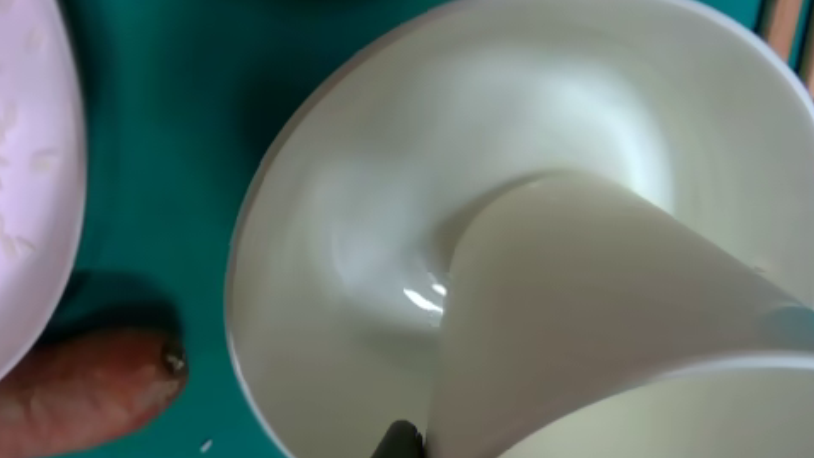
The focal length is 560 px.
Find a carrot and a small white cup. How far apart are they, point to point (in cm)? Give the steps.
Carrot: at (36, 397), depth ≈ 13.2 cm
Small white cup: at (651, 370), depth ≈ 6.3 cm
Gap in the image plane ≈ 12.2 cm
Depth gap = 13.2 - 6.3 = 6.9 cm
Total distance = √(gap in the image plane² + depth gap²) = √(12.2² + 6.9²) = 14.0 cm
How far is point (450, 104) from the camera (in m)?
0.120
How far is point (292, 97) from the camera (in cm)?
12.9
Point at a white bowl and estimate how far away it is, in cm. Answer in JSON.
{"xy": [377, 167], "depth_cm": 12.4}
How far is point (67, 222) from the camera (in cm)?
12.6
